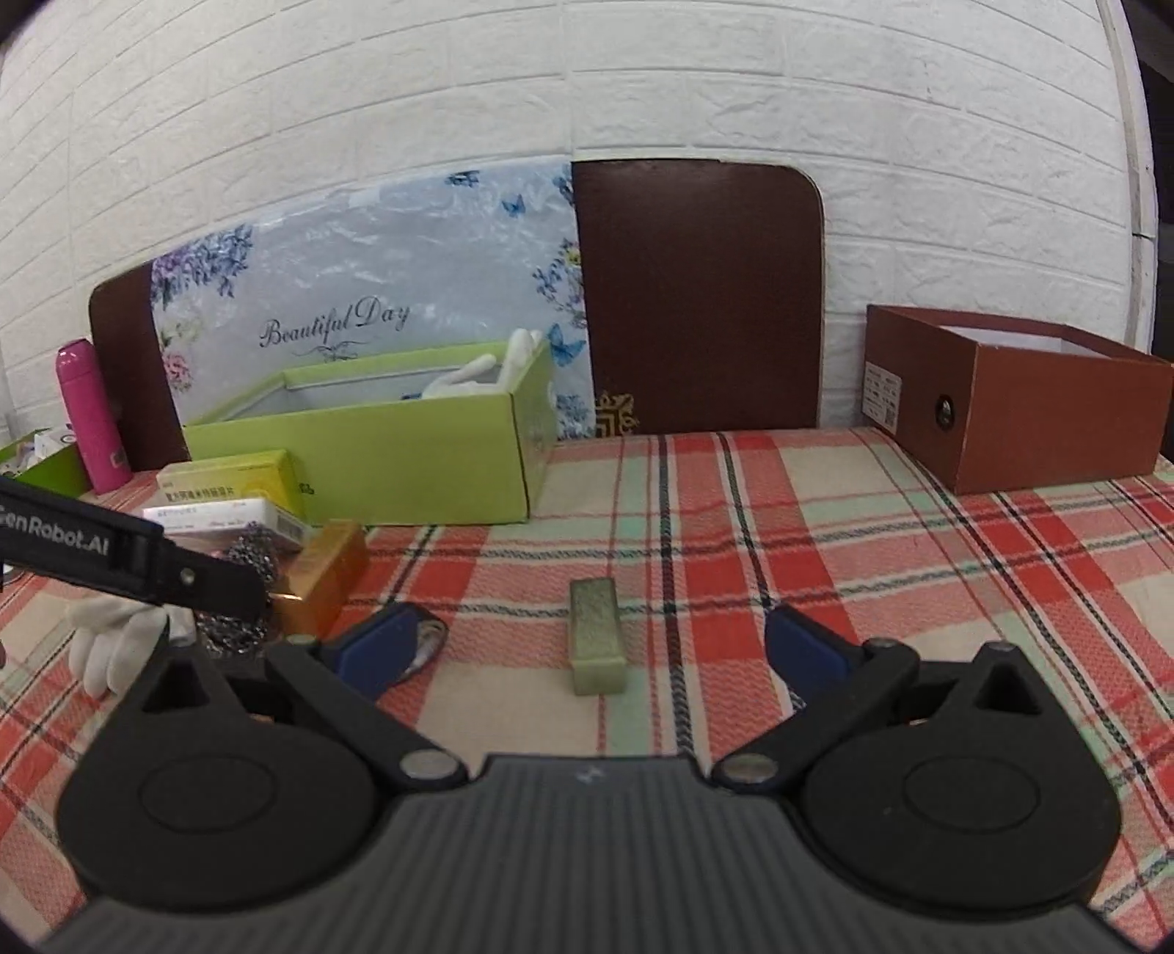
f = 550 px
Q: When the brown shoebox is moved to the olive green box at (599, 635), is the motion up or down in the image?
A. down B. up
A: A.
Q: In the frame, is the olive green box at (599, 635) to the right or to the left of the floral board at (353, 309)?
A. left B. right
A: B.
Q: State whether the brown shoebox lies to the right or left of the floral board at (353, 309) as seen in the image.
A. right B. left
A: A.
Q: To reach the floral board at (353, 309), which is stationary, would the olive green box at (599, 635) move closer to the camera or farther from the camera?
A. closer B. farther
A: B.
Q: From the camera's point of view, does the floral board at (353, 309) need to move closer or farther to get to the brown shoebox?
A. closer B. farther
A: A.
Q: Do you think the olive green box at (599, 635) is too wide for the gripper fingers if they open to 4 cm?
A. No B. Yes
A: A.
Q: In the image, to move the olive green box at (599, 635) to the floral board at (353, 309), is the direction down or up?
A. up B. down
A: A.
